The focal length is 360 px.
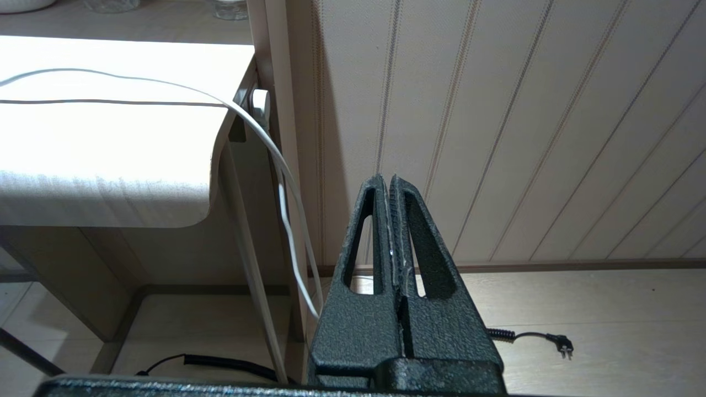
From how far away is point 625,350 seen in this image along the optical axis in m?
0.914

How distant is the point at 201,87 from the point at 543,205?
2.597 feet

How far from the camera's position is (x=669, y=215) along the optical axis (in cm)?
90.2

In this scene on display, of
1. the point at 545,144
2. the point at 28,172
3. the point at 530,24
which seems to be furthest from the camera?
the point at 545,144

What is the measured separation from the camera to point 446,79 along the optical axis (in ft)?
1.982

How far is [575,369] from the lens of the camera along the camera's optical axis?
2.888 feet

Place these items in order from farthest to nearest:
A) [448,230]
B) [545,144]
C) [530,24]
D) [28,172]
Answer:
[448,230]
[545,144]
[530,24]
[28,172]

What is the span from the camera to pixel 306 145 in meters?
0.703

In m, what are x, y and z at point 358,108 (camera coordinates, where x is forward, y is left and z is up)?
(0.642, -0.007, 0.166)

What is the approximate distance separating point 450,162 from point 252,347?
65.6 cm

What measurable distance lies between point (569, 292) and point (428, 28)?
87.4 centimetres

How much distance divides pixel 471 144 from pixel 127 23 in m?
0.583

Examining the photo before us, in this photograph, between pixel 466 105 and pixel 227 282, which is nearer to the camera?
pixel 466 105

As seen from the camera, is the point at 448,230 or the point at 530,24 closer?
the point at 530,24

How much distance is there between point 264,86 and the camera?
0.407m

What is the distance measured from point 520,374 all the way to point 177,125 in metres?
0.941

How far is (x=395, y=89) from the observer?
2.011 ft

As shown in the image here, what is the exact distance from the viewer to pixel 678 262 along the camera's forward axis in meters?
1.057

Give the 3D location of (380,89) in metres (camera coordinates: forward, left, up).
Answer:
(0.613, -0.046, 0.193)

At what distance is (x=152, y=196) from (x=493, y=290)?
982 millimetres

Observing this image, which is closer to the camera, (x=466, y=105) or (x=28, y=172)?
(x=28, y=172)

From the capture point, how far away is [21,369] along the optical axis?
82.1cm

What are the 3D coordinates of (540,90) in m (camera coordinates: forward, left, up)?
(0.627, -0.331, 0.196)
